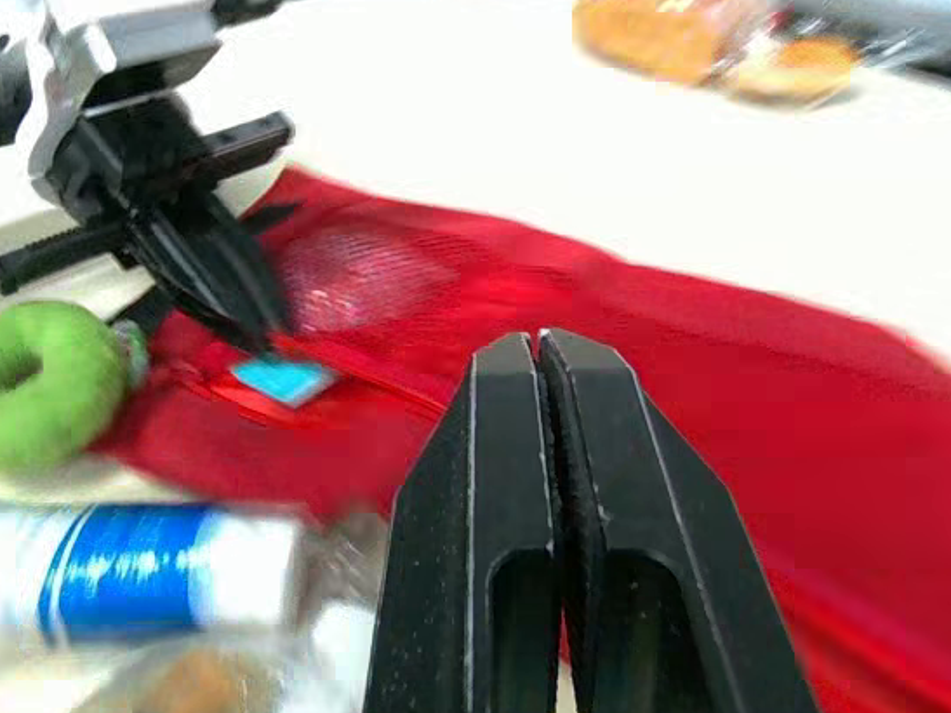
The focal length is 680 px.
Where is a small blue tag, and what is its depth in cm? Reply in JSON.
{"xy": [282, 379], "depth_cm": 22.1}
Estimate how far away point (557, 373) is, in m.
0.080
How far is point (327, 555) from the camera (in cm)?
17.4
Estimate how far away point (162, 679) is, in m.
0.149
